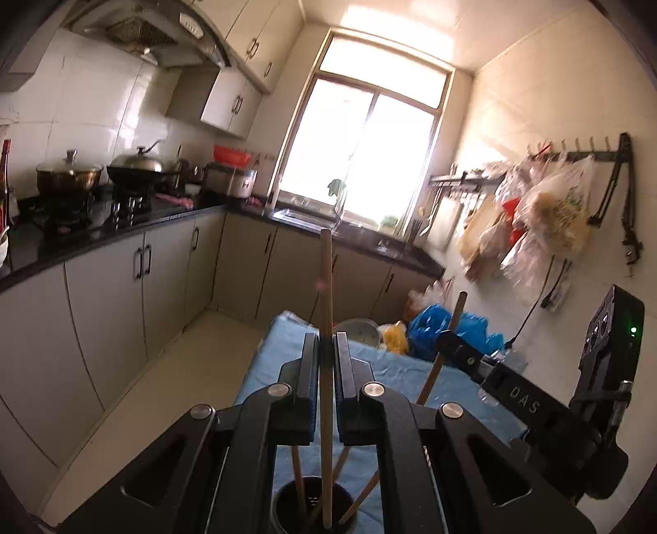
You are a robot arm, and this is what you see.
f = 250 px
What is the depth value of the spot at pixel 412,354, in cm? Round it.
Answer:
About 93 cm.
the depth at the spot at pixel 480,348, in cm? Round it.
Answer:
Estimated at 75 cm.
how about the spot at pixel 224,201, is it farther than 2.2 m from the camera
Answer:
No
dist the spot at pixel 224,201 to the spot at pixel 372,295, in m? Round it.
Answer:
I'd say 1.11 m.
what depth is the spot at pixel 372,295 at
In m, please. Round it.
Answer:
Its depth is about 1.58 m.
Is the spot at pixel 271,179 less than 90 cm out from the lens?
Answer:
No
